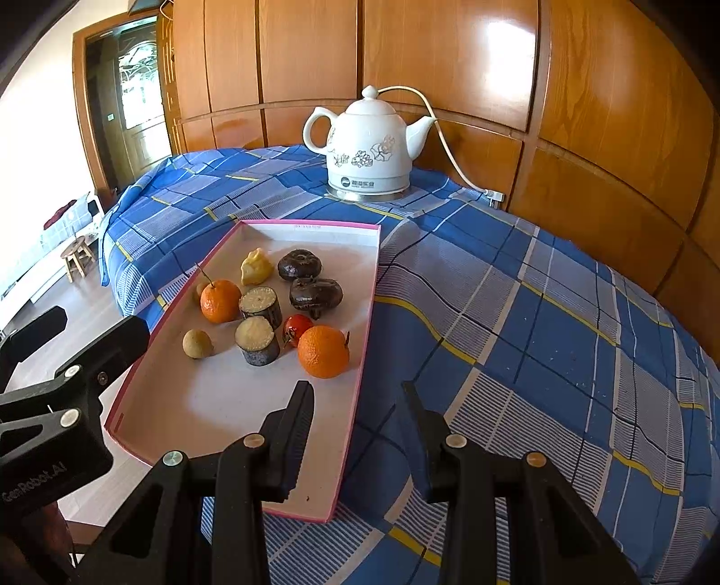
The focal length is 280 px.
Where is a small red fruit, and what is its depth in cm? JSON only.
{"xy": [297, 328], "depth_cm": 21.5}
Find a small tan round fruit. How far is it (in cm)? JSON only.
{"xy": [197, 344], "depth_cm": 20.6}
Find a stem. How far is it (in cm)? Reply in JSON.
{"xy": [205, 275], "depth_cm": 27.2}
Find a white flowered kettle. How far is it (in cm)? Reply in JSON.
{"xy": [369, 144], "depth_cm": 36.2}
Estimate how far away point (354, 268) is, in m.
0.299
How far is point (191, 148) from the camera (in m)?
1.041
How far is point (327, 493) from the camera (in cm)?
14.9
